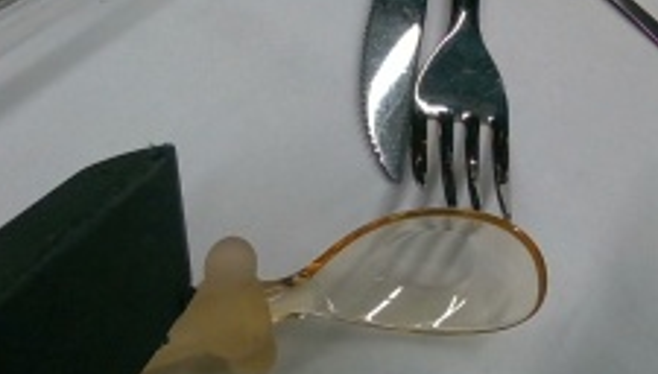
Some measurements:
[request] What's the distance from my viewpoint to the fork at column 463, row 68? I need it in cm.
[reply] 16.1 centimetres
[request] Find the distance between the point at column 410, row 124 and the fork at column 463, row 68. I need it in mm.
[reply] 23 millimetres
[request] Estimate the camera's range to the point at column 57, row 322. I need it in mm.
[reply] 68 millimetres
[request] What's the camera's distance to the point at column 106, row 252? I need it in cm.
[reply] 7.4 centimetres
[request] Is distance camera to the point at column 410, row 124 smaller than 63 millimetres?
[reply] Nope
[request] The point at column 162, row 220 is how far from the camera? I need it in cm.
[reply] 8.4 centimetres
